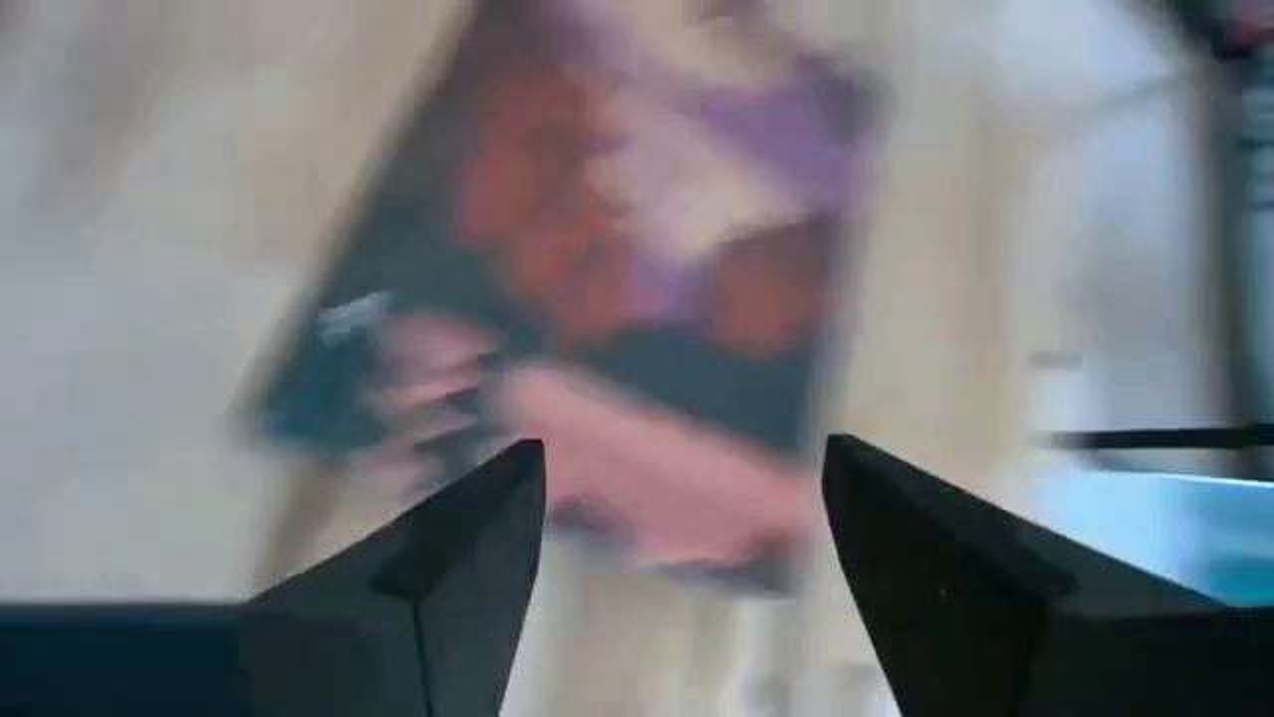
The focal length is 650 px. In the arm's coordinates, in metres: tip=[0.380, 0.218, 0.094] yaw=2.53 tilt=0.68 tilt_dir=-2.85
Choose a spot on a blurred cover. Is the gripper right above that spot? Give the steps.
Blurred cover: pixel (620, 259)
Going straight down, the gripper lands at: (516, 464)
Error right in the picture ≈ 0.036 m
Error up in the picture ≈ 0.072 m
Picture right, in the arm's axes = (cos(yaw), sin(yaw)) = (cos(2.53), sin(2.53)) = (-0.819, 0.574)
Picture up, in the arm's axes = (-sin(yaw), cos(yaw)) = (-0.574, -0.819)
Move = error right · picture right + error up · picture up = 0.036 · (-0.819, 0.574) + 0.072 · (-0.574, -0.819) = (-0.071, -0.038) m
Target = tip + move = (0.380, 0.218) + (-0.071, -0.038) = (0.309, 0.180) m
Length of the move = √((-0.071)² + (-0.038)²) = 0.081 m
Lined up (within 0.02 m)? 0.081 ≥ 0.02, so no
